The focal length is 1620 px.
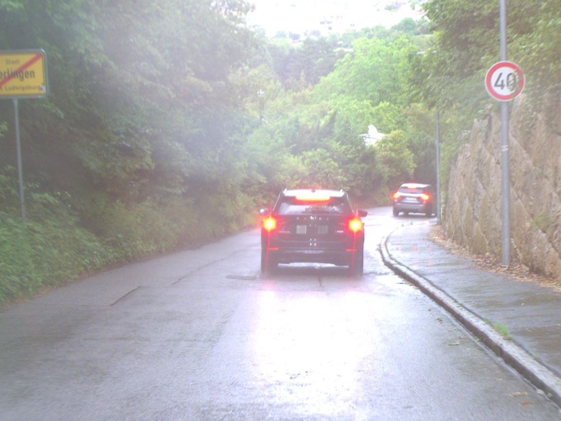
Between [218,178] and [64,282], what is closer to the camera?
[64,282]

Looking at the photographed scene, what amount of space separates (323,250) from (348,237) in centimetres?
46

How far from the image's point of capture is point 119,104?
28.6 m

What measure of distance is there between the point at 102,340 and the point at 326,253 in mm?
11956

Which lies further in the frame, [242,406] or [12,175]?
[12,175]

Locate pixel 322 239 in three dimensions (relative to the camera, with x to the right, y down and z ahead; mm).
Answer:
(685, 472, 26388)

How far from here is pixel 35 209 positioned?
24.9 meters

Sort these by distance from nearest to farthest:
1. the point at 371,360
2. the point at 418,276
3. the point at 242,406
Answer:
the point at 242,406 → the point at 371,360 → the point at 418,276

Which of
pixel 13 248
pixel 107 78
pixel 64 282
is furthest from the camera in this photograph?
pixel 107 78

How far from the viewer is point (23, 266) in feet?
64.0

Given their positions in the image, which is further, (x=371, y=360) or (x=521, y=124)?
(x=521, y=124)

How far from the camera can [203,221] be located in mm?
41668

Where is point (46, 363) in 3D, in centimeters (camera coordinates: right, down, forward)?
(-187, 122, 1303)

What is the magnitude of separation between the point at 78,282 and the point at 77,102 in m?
5.62

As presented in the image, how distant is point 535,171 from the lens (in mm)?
25309

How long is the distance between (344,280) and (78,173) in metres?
6.88

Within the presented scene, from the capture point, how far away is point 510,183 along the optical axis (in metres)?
29.3

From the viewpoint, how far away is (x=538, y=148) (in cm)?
2469

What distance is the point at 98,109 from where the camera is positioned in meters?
28.2

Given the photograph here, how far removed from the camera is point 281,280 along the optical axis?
79.3 ft

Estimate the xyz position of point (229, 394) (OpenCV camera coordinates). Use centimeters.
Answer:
(-35, 125, 1115)

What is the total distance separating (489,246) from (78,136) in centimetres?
802

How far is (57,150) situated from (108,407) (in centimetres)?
1833
